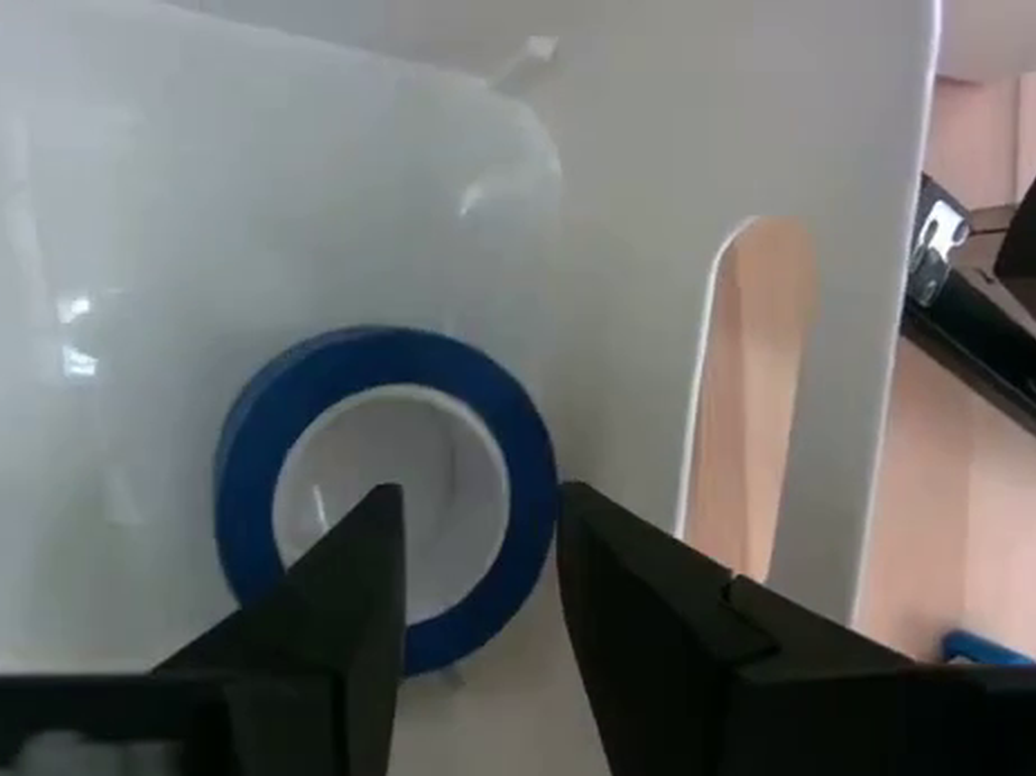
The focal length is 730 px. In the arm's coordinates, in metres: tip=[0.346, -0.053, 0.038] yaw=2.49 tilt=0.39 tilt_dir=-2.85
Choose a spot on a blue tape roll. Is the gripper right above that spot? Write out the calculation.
Blue tape roll: at (525, 499)
Going straight down, the gripper lands at: (433, 488)
Gap right in the picture ≈ 0.010 m
Gap up in the picture ≈ 0.001 m
Picture right, in the arm's axes = (cos(yaw), sin(yaw)) = (cos(2.49), sin(2.49)) = (-0.795, 0.606)
Picture up, in the arm's axes = (-sin(yaw), cos(yaw)) = (-0.606, -0.795)
Move = gap right × picture right + gap up × picture up = 0.010 × (-0.795, 0.606) + 0.001 × (-0.606, -0.795) = (-0.009, 0.005) m
Target = tip + move = (0.346, -0.053) + (-0.009, 0.005) = (0.337, -0.048) m
Length of the move = √((-0.009)² + 0.005²) = 0.010 m
Lined up (within 0.02 m)? 0.010 < 0.02, so yes
